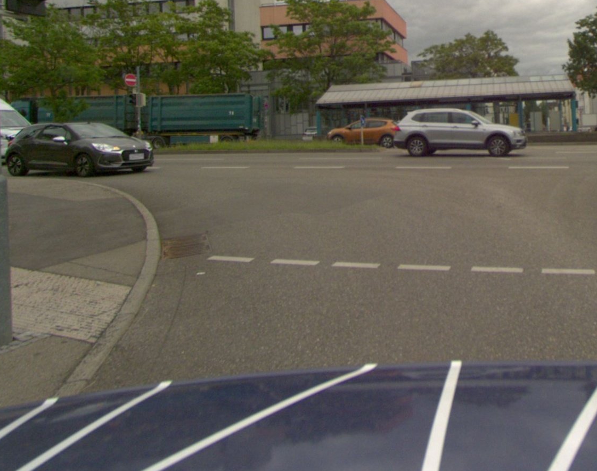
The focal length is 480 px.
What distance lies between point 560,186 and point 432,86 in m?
27.1

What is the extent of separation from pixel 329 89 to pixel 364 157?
1023 inches

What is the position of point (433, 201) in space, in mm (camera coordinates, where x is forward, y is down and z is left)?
(8360, -501, -2315)

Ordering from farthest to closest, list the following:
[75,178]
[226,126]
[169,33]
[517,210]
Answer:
[169,33]
[226,126]
[75,178]
[517,210]

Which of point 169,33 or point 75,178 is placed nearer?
point 75,178

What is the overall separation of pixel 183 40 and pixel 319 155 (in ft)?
126

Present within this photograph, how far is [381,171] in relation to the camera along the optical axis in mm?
13039

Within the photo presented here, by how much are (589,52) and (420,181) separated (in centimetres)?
6890

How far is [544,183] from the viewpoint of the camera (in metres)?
8.79

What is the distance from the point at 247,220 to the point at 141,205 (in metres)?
2.85

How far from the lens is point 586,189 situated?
25.7 ft

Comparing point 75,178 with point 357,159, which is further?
point 357,159

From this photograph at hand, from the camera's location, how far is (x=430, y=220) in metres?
7.27

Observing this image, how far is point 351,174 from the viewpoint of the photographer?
41.9 ft

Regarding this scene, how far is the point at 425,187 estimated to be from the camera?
10.0 meters

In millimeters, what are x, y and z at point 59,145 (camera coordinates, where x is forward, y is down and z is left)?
(14901, -2479, 5843)

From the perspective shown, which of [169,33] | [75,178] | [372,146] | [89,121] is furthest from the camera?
[169,33]

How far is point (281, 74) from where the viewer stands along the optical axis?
45502mm

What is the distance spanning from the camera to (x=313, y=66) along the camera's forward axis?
43.8 m

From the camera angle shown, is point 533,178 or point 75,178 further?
point 75,178

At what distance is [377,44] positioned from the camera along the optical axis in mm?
43366

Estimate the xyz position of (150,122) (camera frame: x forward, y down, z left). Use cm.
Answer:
(3653, -777, 945)

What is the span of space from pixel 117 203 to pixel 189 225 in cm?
225
